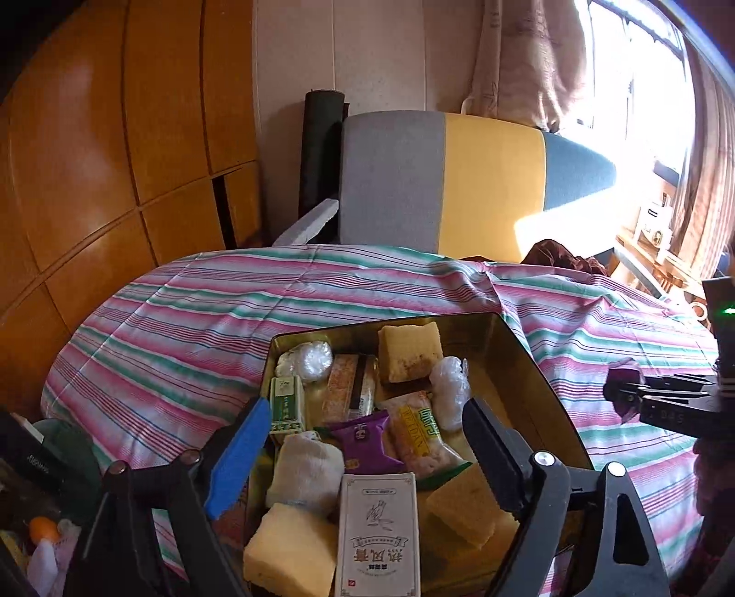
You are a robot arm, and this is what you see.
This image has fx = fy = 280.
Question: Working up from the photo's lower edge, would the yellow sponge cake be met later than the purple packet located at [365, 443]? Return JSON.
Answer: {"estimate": "yes"}

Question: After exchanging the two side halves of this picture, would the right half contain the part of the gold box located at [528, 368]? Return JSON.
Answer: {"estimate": "no"}

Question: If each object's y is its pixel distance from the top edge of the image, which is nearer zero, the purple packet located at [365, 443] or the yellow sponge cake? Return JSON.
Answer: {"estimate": "the yellow sponge cake"}

